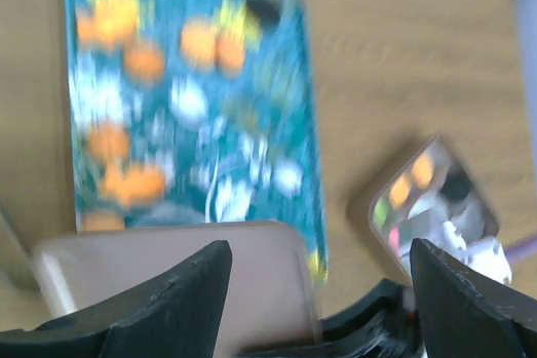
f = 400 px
Operator: Is the width of the orange cookie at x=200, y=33 small enough for fingers that open to 0.09 meters? Yes or no?
Robot: Yes.
Operator: For reaching the teal tray at x=191, y=87, does the orange cookie go up or down in the picture?
Robot: Down.
